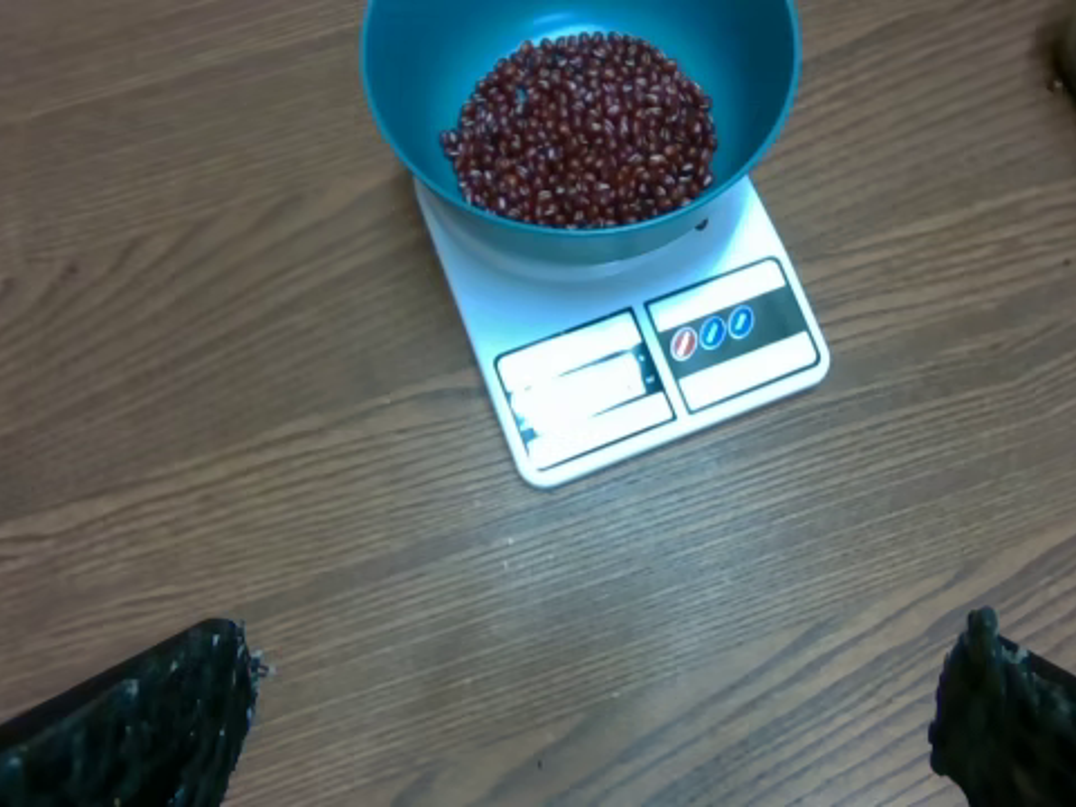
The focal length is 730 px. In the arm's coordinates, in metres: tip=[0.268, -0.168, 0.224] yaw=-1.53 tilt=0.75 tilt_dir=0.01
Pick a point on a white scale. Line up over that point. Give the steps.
White scale: pixel (637, 348)
Where the gripper would land: (587, 635)
Gap right in the image ≈ 0.020 m
Gap up in the image ≈ 0.124 m
Image right, in the arm's axes = (cos(yaw), sin(yaw)) = (cos(-1.53), sin(-1.53)) = (0.041, -0.999)
Image up, in the arm's axes = (-sin(yaw), cos(yaw)) = (0.999, 0.041)
Move = gap right × image right + gap up × image up = 0.020 × (0.041, -0.999) + 0.124 × (0.999, 0.041) = (0.125, -0.015) m
New position = tip + move = (0.268, -0.168) + (0.125, -0.015) = (0.393, -0.183) m
Distance to move = √(0.125² + (-0.015)²) = 0.126 m
Lined up before moving (within 0.02 m)? 0.126 ≥ 0.02, so no
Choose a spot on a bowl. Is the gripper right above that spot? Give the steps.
Bowl: pixel (433, 41)
Where the gripper would land: (587, 635)
Gap right in the image ≈ -0.071 m
Gap up in the image ≈ 0.242 m
Image right, in the arm's axes = (cos(yaw), sin(yaw)) = (cos(-1.53), sin(-1.53)) = (0.041, -0.999)
Image up, in the arm's axes = (-sin(yaw), cos(yaw)) = (0.999, 0.041)
Move = gap right × image right + gap up × image up = -0.071 × (0.041, -0.999) + 0.242 × (0.999, 0.041) = (0.239, 0.081) m
New position = tip + move = (0.268, -0.168) + (0.239, 0.081) = (0.507, -0.087) m
Distance to move = √(0.239² + 0.081²) = 0.252 m
Lined up (within 0.02 m)? 0.252 ≥ 0.02, so no
